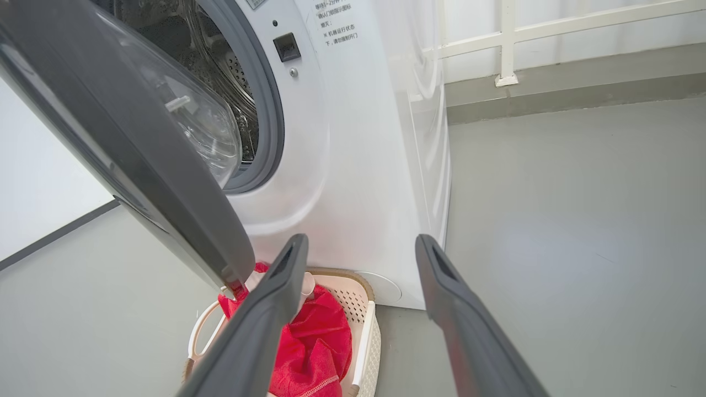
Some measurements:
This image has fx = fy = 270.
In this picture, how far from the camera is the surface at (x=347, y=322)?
481 millimetres from the camera.

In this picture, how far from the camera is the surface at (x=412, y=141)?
312 millimetres from the camera.

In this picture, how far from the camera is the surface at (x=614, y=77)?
838 millimetres from the camera.

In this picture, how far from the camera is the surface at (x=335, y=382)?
373 millimetres from the camera.

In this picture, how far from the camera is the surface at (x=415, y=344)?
453 millimetres from the camera.

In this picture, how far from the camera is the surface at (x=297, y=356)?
409 millimetres from the camera.

